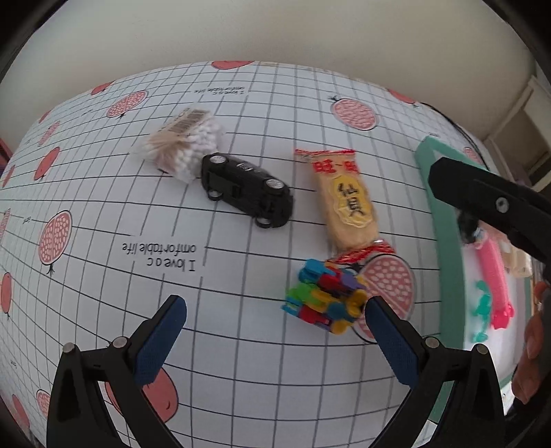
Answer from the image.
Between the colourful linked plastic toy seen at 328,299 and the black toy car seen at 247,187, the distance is 8cm.
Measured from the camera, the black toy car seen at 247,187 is 13cm away.
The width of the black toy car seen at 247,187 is 3cm.
